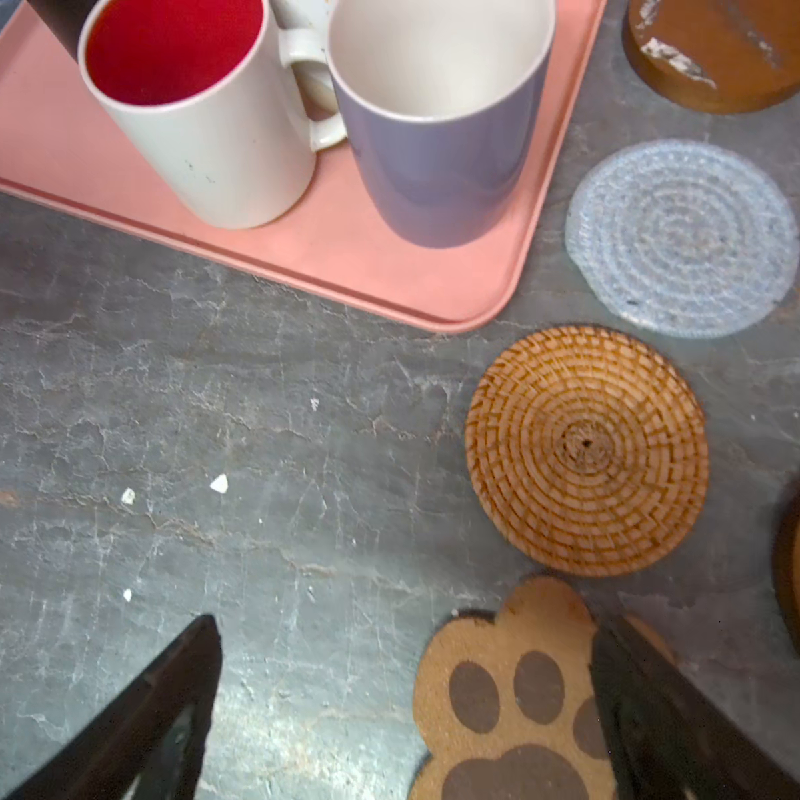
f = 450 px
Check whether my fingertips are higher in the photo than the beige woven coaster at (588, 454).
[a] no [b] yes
a
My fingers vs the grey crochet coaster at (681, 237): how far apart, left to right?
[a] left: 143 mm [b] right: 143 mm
b
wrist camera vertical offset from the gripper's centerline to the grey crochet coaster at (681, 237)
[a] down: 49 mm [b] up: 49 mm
b
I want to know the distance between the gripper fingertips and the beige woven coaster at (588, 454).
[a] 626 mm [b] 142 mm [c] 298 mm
b
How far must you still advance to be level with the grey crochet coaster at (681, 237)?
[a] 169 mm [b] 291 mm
a
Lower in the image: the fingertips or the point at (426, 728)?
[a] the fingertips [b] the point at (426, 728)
b
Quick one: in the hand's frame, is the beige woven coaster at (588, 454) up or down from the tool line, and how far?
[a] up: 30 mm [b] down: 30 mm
b
